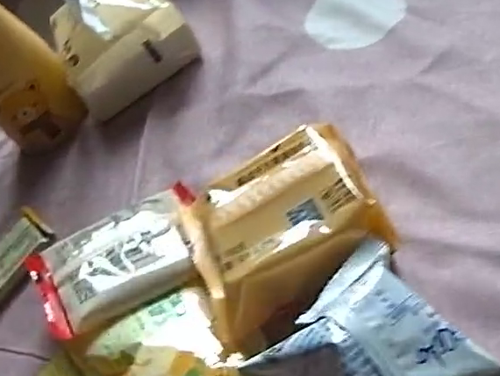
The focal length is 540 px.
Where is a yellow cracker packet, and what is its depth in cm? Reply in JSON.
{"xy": [283, 220], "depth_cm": 21.7}
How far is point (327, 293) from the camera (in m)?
0.198
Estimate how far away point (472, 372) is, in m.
0.154
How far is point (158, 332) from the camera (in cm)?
23.0
